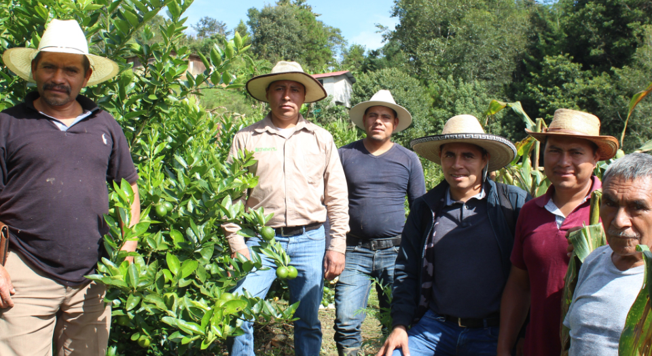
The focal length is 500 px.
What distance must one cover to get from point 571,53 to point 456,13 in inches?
571

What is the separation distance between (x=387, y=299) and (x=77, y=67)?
2.38 m

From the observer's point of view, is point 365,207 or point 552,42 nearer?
point 365,207

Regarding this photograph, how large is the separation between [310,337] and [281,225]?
72 centimetres

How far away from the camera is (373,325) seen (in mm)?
4915

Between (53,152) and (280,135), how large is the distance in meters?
1.36

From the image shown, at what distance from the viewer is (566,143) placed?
2.19 meters

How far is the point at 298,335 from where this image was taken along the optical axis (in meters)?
3.08

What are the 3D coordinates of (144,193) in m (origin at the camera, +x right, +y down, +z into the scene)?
(-0.93, 0.08, 2.55)

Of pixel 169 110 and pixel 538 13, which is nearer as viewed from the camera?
pixel 169 110

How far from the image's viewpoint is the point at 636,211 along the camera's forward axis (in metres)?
1.55

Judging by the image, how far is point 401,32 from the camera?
47.5m

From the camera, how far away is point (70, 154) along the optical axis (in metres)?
2.28

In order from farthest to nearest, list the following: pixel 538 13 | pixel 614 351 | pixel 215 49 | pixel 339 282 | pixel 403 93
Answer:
pixel 538 13 > pixel 403 93 > pixel 339 282 > pixel 215 49 > pixel 614 351

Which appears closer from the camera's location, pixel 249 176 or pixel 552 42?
pixel 249 176

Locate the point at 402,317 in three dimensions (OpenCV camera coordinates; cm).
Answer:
(38, 69, 246)

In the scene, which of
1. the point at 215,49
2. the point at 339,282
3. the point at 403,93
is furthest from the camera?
the point at 403,93

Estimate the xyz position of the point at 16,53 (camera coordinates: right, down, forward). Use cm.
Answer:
(-152, -61, 246)

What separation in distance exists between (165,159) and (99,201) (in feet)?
3.67

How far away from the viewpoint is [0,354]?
6.95 feet

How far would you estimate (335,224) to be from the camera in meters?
3.24

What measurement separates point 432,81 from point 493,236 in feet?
134

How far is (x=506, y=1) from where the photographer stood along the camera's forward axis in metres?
58.1
